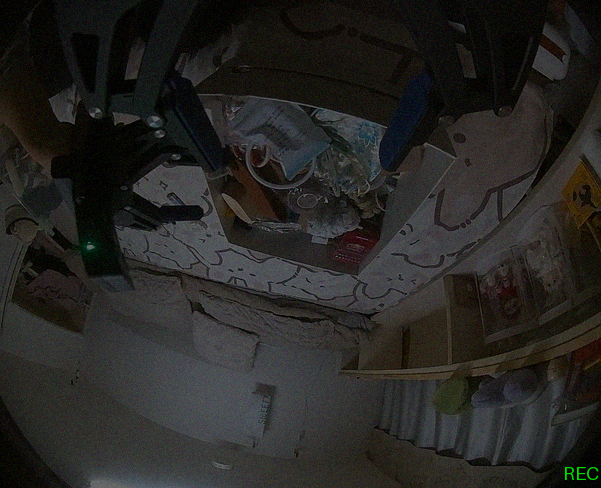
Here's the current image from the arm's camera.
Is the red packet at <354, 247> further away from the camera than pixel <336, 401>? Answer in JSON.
{"answer": false}
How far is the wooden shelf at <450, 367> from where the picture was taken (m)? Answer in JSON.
{"answer_m": 0.398}
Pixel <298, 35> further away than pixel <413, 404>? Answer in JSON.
{"answer": false}
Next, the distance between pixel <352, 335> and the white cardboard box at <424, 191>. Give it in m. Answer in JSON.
{"answer_m": 0.961}
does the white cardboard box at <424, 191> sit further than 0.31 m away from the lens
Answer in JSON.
{"answer": false}
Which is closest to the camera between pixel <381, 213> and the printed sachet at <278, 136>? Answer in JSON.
{"answer": "printed sachet at <278, 136>"}
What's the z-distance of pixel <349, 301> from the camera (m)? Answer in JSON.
{"answer_m": 0.893}
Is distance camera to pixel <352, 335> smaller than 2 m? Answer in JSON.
{"answer": true}
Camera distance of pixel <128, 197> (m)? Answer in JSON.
{"answer_m": 0.171}
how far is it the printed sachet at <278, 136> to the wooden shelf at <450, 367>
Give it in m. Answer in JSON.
{"answer_m": 0.600}
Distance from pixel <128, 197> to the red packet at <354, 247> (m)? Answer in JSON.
{"answer_m": 0.333}
